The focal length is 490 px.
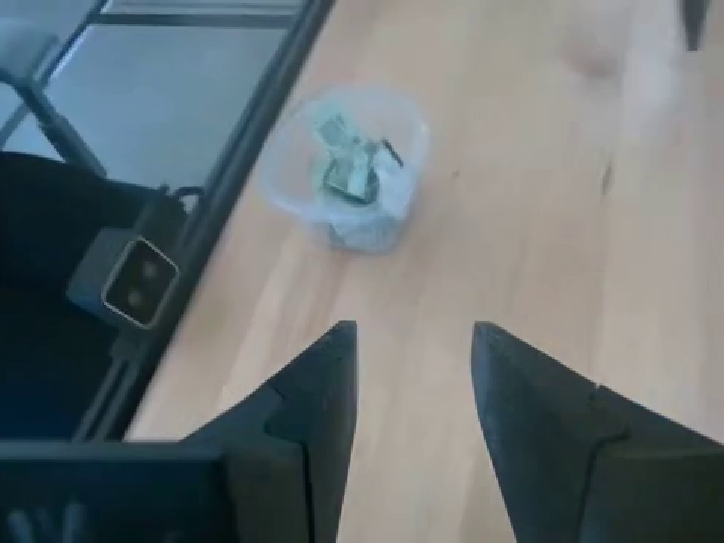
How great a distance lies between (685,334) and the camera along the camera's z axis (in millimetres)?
239

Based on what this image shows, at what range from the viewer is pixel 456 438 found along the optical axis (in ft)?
0.79

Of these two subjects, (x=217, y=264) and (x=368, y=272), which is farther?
(x=217, y=264)

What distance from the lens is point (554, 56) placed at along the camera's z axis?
13.45 inches

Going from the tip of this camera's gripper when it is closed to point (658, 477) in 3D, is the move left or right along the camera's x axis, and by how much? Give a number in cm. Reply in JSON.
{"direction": "right", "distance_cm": 1.8}

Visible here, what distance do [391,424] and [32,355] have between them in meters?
0.55

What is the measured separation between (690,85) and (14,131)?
2.00 meters

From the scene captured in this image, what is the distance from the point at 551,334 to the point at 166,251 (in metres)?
0.23

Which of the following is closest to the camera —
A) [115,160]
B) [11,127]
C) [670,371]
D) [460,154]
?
[670,371]

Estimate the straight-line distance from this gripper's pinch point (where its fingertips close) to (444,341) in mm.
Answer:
159

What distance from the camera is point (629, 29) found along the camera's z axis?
0.34m

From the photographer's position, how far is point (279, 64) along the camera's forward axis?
0.40 m

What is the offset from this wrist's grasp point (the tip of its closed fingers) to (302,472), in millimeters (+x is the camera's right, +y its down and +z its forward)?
(-18, 6, -50)

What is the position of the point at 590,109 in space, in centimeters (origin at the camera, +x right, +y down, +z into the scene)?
(14.8, -10.5, 31.4)

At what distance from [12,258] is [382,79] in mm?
563

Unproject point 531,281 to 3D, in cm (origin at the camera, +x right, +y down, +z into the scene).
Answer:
(9.4, 0.5, 26.9)

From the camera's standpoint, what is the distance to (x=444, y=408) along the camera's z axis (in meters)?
0.25

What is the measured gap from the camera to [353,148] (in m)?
0.26

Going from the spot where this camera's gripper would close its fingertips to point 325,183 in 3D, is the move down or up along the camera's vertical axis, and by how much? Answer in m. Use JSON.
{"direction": "up", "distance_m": 0.066}

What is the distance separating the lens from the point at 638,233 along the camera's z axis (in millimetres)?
269

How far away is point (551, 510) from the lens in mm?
69

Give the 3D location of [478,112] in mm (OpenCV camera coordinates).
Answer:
(80, -109, 332)

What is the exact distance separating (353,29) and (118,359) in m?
0.31

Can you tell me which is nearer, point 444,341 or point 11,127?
point 444,341

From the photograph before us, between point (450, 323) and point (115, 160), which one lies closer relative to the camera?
point (450, 323)

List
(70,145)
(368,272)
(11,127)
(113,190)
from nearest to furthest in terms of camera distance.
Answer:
(368,272), (113,190), (70,145), (11,127)

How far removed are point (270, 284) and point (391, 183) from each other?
10.1 cm
